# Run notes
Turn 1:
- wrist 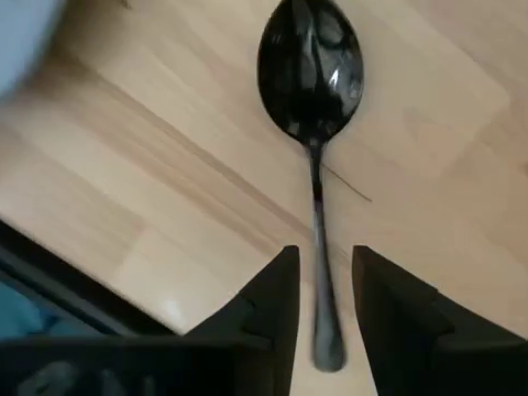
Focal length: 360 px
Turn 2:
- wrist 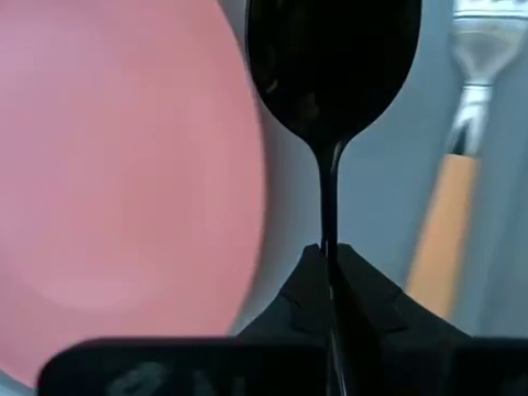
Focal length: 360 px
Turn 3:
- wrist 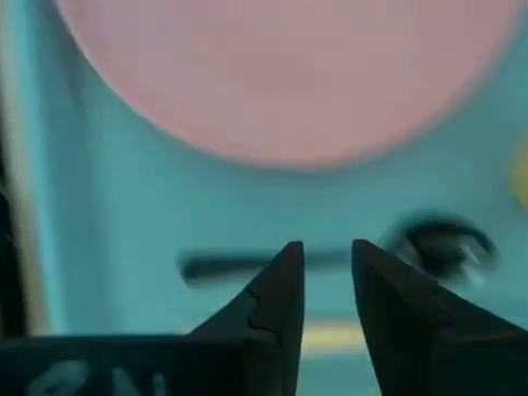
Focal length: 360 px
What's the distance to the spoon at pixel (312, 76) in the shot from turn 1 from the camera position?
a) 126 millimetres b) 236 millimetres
a) 126 millimetres
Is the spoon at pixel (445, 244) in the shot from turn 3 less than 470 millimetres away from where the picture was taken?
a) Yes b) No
a) Yes
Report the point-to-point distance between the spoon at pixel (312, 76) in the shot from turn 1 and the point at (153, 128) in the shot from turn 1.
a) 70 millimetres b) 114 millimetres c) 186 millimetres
a) 70 millimetres
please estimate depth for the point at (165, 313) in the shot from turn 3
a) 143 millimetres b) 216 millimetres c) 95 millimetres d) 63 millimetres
b) 216 millimetres
